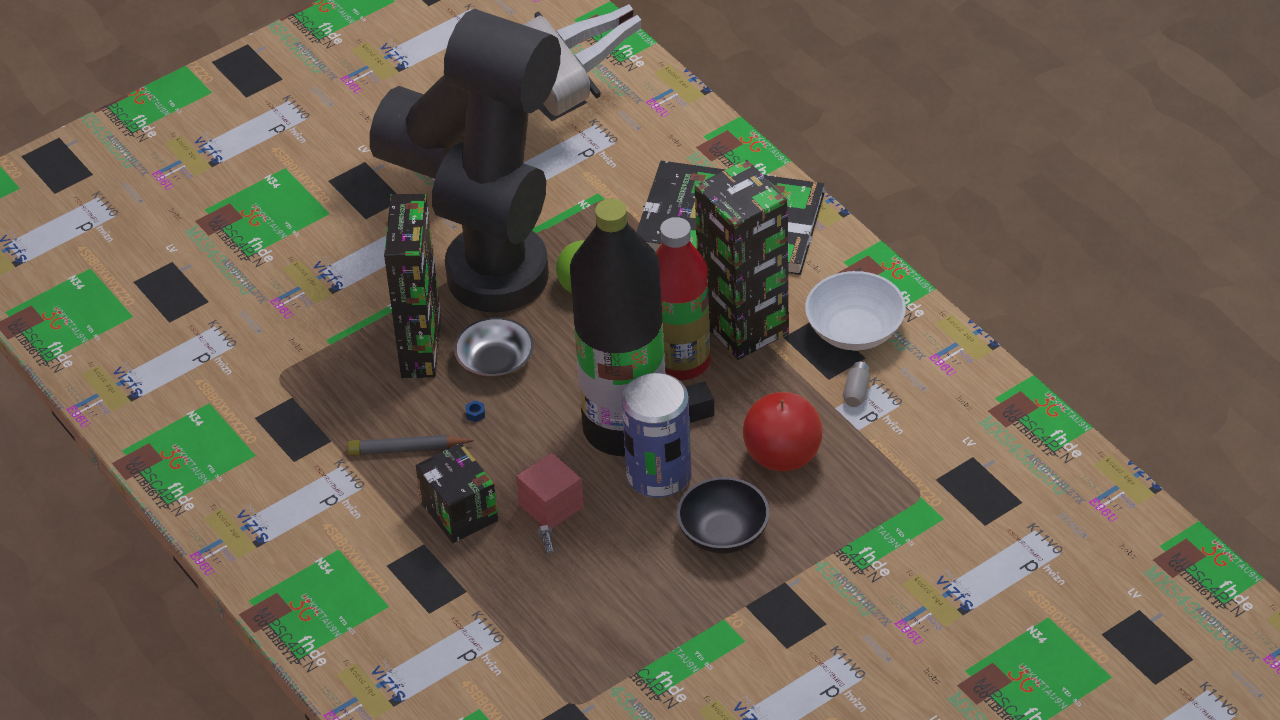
**Could you tell me whether the can would fit into a gap 0.034m wide? (yes/no)**
no

